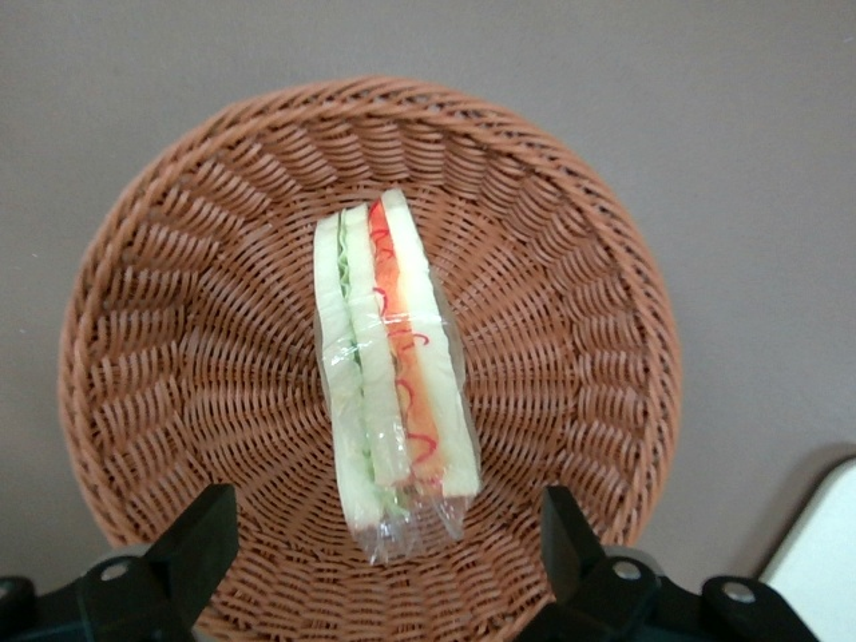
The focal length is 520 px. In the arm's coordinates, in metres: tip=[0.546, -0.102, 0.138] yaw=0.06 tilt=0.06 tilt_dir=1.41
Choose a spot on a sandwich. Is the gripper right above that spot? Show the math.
Sandwich: at (391, 375)
Going straight down, the gripper lands at: (394, 480)
Error right in the image ≈ -0.001 m
Error up in the image ≈ 0.032 m
Image right, in the arm's axes = (cos(yaw), sin(yaw)) = (cos(0.06), sin(0.06)) = (0.998, 0.060)
Image up, in the arm's axes = (-sin(yaw), cos(yaw)) = (-0.060, 0.998)
Move = error right × image right + error up × image up = -0.001 × (0.998, 0.060) + 0.032 × (-0.060, 0.998) = (-0.003, 0.032) m
New position = tip + move = (0.546, -0.102) + (-0.003, 0.032) = (0.543, -0.070) m
Distance to move = √((-0.003)² + 0.032²) = 0.032 m
Lined up (within 0.02 m)? 0.032 ≥ 0.02, so no
